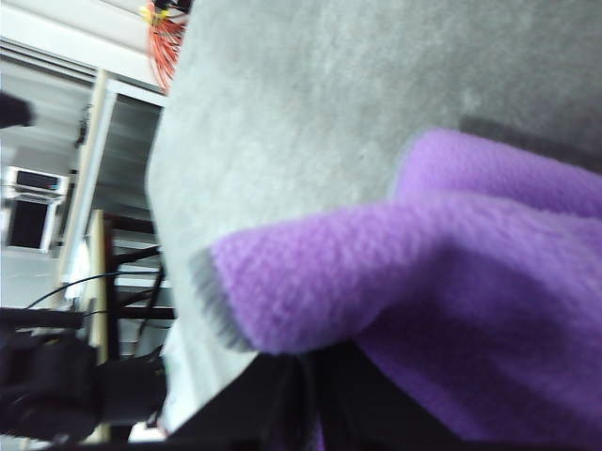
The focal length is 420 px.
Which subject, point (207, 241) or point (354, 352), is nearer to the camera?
point (354, 352)

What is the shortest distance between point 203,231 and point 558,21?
1.121 ft

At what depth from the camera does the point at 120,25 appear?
190.5 cm

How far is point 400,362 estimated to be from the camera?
115 millimetres

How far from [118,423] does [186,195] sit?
24.4cm

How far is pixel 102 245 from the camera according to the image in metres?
1.176

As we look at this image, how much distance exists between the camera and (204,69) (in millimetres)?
514

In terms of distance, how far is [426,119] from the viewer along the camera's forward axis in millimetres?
188

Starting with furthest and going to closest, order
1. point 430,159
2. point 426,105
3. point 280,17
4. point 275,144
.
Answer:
point 280,17, point 275,144, point 426,105, point 430,159

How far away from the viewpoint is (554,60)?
0.467 ft

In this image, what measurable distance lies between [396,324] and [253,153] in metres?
0.257

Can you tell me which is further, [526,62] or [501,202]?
[526,62]

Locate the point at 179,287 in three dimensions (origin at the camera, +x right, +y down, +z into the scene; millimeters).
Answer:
(-139, 68, 456)

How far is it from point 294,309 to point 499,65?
131 millimetres

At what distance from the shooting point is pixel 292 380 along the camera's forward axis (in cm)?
8.7

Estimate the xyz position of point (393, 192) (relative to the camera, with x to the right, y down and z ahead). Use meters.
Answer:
(0.039, -0.015, 0.198)

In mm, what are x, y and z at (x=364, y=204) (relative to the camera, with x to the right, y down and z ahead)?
(28, -10, 214)

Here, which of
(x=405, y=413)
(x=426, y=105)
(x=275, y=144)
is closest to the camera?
(x=405, y=413)

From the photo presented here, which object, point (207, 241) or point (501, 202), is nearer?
point (501, 202)

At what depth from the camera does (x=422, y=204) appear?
0.347 feet

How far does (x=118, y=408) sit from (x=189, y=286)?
0.133 meters

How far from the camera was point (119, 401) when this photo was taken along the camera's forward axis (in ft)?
1.361

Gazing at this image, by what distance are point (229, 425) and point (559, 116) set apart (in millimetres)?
134
